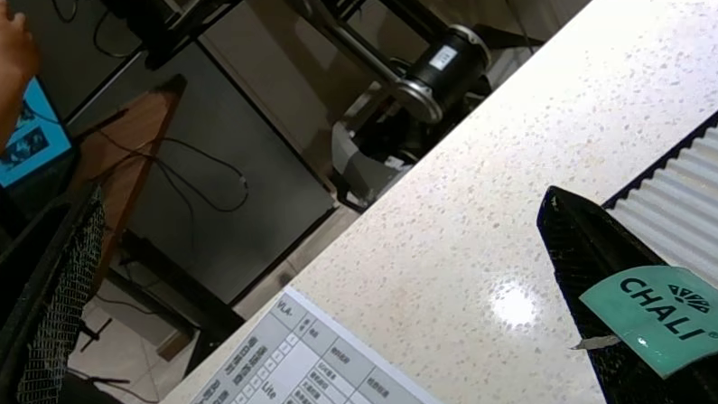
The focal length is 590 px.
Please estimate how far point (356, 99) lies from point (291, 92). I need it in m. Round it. 0.2 m
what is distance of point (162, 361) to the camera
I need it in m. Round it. 1.9 m
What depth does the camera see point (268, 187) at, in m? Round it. 1.8 m
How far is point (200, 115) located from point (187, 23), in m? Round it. 0.5 m
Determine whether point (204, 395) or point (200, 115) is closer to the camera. point (204, 395)
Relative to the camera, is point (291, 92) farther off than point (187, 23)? yes
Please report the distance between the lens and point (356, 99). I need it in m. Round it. 1.9 m
